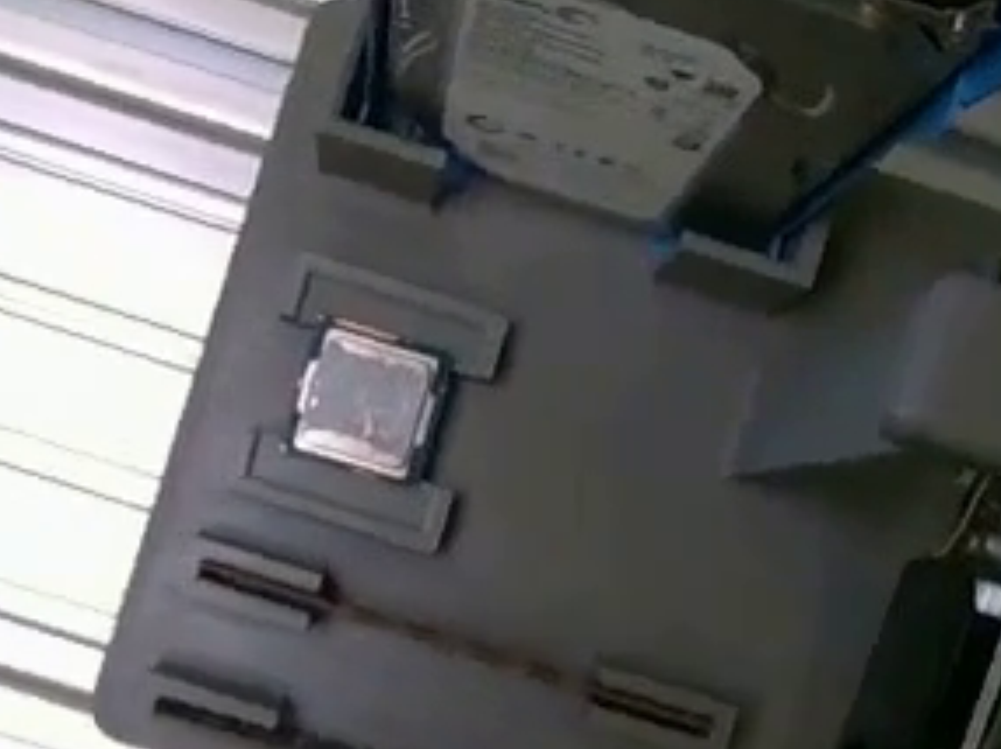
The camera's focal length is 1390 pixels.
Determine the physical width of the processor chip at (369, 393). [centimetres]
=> 3.4 cm
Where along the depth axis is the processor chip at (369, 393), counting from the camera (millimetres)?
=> 353 mm
